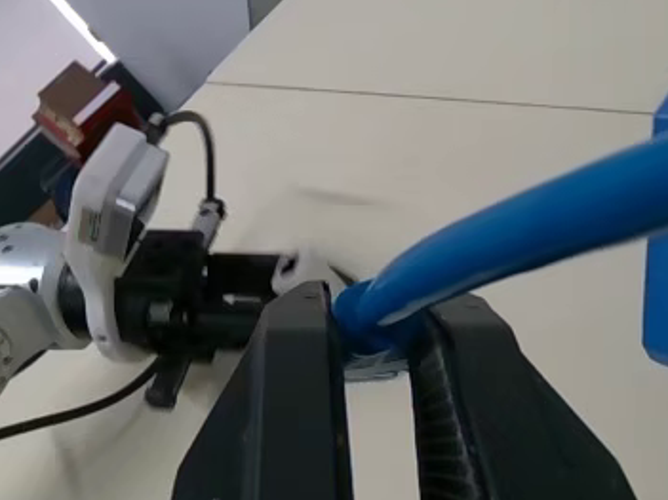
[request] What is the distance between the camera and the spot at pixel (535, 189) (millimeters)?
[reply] 65mm
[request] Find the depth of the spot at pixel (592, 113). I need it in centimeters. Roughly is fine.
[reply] 38cm
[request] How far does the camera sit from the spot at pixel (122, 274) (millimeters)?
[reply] 347mm
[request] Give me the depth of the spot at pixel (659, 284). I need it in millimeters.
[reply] 194mm
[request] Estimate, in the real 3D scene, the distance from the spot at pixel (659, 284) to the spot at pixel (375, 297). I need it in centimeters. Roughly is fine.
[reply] 14cm
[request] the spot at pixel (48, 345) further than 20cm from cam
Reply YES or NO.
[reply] YES
